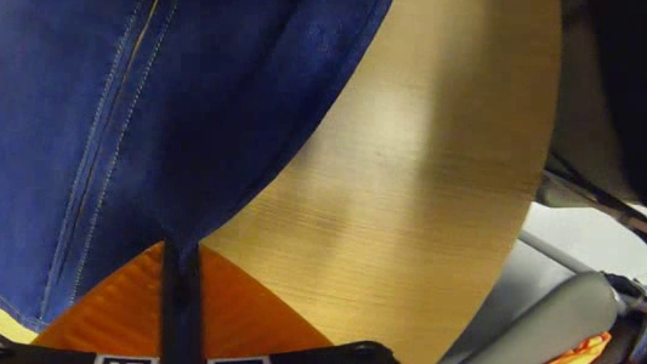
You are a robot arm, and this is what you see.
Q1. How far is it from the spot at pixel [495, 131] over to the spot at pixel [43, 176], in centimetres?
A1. Approximately 31.8 cm.

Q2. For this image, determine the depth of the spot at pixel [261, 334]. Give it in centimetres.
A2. Approximately 9.8 cm.

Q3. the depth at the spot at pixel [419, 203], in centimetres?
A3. Approximately 24.5 cm.

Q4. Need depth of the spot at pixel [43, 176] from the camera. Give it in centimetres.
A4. Approximately 22.9 cm.

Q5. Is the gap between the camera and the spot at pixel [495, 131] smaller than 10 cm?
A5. No.

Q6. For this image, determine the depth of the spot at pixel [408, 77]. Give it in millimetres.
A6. Approximately 235 mm.

